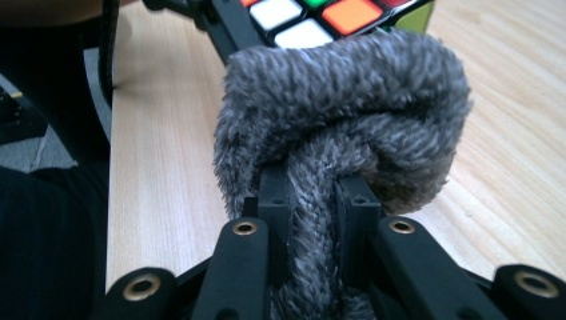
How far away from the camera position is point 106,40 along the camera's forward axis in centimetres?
23.0

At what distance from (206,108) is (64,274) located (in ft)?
0.552

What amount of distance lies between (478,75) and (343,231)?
28.6 cm

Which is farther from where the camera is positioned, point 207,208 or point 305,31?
point 207,208

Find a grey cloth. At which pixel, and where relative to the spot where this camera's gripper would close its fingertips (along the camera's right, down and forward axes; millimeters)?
(347, 112), offset (11, -23, -26)

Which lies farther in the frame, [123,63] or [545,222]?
[123,63]

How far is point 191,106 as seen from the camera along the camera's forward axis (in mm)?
272

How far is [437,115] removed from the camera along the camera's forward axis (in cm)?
9.0

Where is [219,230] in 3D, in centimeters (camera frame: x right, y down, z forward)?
(-4.2, 4.7, 19.5)

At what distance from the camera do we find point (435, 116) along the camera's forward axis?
0.296ft

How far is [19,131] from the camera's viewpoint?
4.152 ft

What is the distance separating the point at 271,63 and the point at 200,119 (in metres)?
0.191

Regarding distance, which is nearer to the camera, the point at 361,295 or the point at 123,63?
the point at 361,295

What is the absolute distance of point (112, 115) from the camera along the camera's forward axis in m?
0.269

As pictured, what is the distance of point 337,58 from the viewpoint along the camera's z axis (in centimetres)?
8.3

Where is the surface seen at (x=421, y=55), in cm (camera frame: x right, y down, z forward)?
(4.1, -3.1, 8.4)

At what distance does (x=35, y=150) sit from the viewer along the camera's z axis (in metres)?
1.223

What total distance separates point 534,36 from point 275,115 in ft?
1.258
